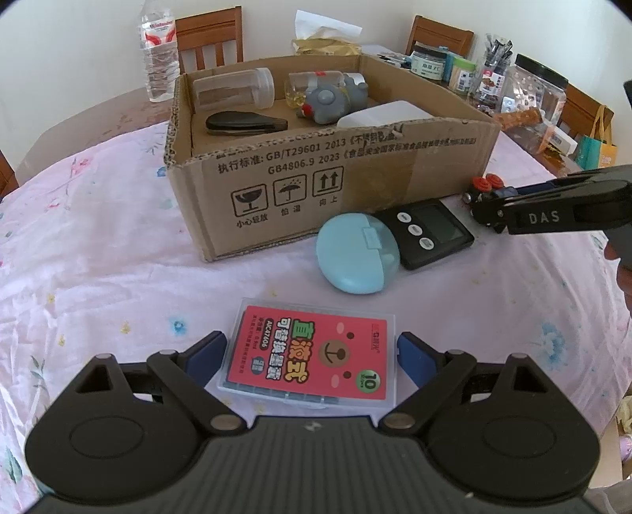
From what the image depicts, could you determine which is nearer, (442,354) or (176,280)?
(442,354)

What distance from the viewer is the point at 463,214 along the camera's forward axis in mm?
225

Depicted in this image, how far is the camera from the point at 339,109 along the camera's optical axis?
262mm

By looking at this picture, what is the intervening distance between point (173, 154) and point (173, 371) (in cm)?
10.8

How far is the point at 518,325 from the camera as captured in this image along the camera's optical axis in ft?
0.53

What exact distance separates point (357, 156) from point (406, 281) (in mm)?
83

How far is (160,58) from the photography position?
33.7 centimetres

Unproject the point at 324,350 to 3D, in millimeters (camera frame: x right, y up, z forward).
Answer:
(6, -41, 140)

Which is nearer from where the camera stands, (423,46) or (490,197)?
(490,197)

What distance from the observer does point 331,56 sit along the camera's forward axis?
1.040 ft

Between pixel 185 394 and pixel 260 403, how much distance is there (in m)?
0.07

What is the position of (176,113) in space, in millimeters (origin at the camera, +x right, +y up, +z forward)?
(-102, 114, 182)

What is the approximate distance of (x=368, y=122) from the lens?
0.20 m

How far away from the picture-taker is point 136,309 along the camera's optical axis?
160 millimetres

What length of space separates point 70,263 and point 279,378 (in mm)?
190

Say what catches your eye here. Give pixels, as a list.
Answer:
- flat clear refill case [310, 358]

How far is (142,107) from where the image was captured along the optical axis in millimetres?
387

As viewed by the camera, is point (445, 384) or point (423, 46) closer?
point (445, 384)
